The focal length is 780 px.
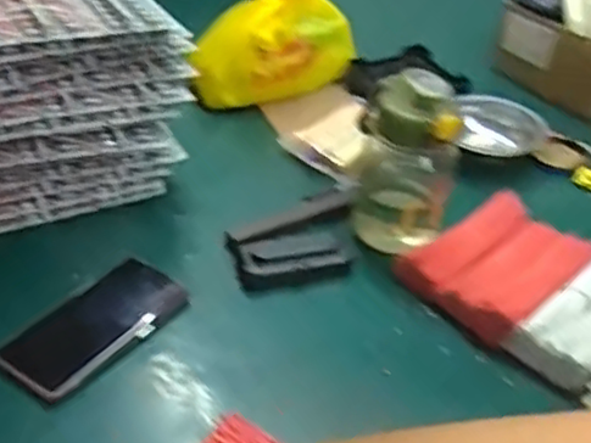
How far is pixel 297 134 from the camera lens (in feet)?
2.82

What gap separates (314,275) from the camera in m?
0.72

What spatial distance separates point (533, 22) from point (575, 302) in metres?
0.42

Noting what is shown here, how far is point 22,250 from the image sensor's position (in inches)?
30.02

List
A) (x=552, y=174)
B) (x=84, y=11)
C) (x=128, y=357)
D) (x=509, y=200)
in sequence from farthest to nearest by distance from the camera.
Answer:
(x=552, y=174), (x=509, y=200), (x=84, y=11), (x=128, y=357)

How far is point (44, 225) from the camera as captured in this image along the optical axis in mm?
771

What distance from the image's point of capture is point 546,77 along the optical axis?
998 mm

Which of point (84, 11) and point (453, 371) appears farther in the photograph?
point (84, 11)

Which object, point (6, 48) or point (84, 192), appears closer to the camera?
point (6, 48)

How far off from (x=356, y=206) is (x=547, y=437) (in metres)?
0.49

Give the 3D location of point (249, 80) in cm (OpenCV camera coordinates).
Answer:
(-5.2, -15.6, 87.8)

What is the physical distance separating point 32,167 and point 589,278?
1.701ft

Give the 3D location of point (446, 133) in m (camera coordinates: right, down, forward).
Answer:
(0.129, -0.075, 0.677)

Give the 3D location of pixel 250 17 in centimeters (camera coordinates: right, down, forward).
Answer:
(-5.3, -23.9, 92.8)

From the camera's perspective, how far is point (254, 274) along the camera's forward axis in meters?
0.71

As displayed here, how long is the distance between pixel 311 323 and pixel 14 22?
14.17 inches

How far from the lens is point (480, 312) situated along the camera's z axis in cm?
67.5

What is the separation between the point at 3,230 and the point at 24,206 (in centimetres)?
3.4

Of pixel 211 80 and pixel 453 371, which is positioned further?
pixel 211 80

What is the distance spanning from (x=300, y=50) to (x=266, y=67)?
0.156ft

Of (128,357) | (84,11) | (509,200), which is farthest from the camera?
(509,200)

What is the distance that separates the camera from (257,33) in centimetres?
92.1

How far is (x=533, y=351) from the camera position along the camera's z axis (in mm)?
644
